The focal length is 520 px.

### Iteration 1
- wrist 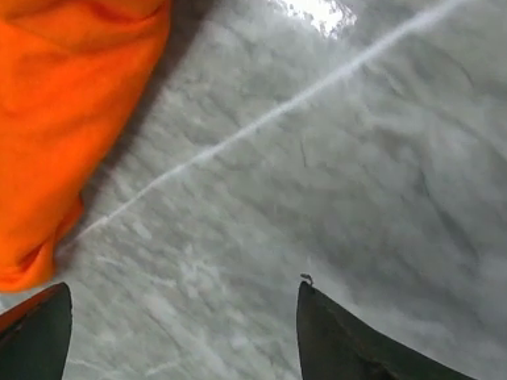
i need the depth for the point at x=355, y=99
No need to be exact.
145 mm

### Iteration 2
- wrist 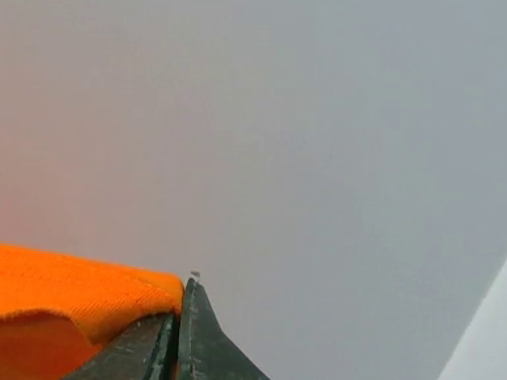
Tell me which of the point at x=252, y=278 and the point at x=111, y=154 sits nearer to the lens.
the point at x=111, y=154

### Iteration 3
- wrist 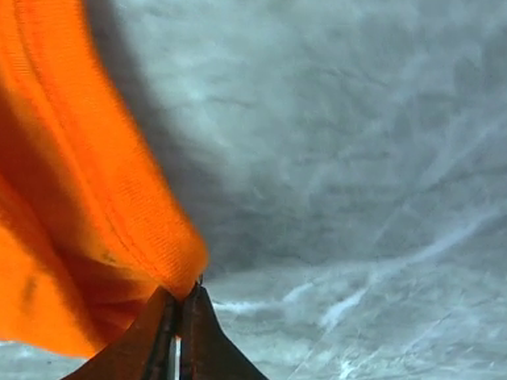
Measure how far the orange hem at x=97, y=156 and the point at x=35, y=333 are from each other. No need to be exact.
66 mm

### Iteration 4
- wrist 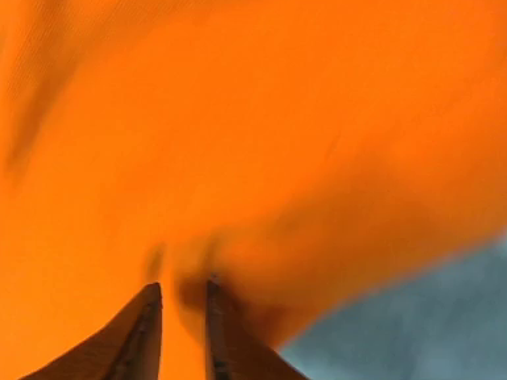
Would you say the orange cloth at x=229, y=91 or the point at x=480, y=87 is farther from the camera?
the orange cloth at x=229, y=91
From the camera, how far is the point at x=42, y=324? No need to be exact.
195 mm

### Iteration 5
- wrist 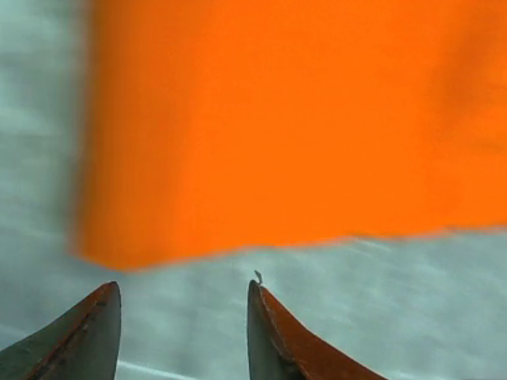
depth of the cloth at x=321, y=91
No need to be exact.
228 mm
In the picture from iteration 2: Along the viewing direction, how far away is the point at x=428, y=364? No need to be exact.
440 mm
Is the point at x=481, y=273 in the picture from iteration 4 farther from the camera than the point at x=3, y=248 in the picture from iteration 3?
no
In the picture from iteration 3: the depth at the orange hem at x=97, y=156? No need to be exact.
127 mm
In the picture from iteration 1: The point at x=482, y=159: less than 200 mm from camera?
yes
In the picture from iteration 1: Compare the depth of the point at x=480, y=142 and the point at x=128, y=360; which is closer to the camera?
the point at x=480, y=142
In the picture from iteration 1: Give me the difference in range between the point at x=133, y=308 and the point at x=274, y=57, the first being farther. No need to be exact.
87 mm
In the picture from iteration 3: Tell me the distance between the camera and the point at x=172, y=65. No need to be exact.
118 mm
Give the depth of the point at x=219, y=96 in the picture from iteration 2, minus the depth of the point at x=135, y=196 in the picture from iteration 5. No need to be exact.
121 mm
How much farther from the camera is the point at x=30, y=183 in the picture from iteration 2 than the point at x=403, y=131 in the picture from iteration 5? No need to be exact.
44 mm
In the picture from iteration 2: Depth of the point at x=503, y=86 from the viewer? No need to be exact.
358 mm
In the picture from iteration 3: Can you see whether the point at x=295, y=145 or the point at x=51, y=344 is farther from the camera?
the point at x=51, y=344
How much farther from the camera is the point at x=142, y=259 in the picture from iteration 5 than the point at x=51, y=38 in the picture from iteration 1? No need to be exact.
51 mm
